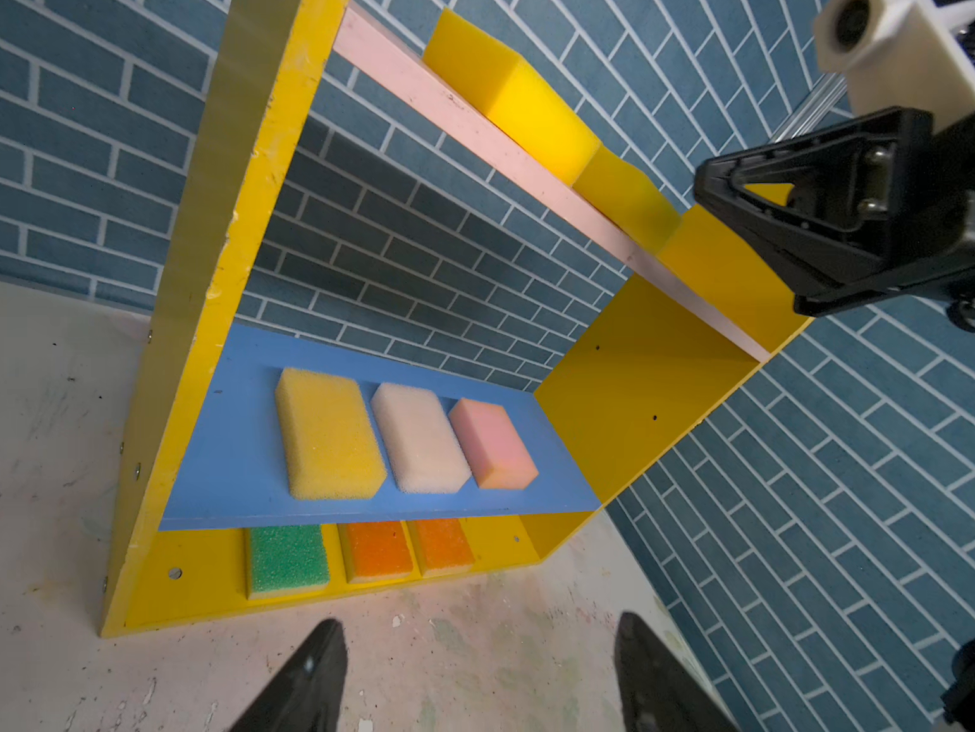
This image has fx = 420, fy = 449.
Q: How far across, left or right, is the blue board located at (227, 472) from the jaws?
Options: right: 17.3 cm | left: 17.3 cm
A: left: 17.3 cm
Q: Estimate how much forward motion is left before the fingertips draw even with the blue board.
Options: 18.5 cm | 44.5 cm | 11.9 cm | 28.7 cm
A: 18.5 cm
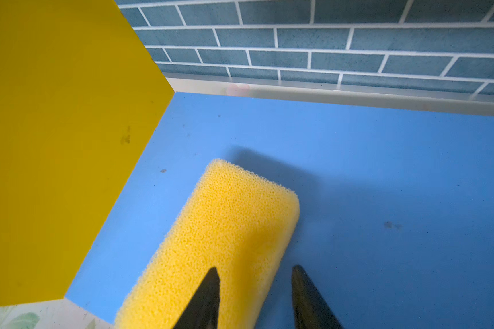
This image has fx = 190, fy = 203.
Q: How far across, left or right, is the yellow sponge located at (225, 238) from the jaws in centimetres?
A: Left: 1.5 cm
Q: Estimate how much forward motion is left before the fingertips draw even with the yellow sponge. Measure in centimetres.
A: 2.4 cm
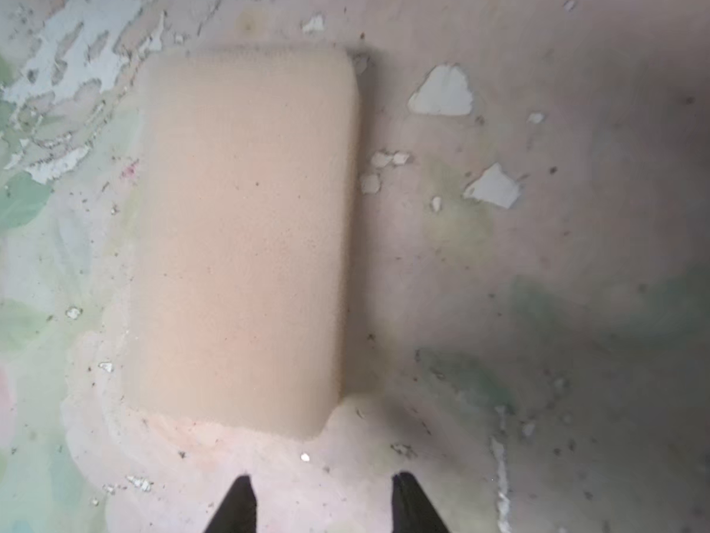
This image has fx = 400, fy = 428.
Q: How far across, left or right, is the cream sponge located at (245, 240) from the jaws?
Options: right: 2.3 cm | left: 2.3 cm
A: left: 2.3 cm
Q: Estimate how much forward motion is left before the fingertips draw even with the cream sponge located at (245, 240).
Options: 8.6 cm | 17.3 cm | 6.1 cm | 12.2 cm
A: 6.1 cm
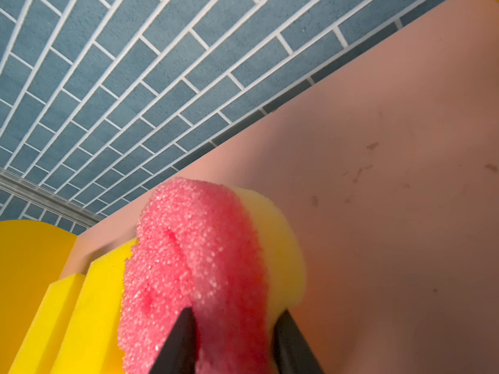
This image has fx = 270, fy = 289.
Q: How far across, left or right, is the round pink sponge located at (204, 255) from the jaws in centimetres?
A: Left: 0.7 cm
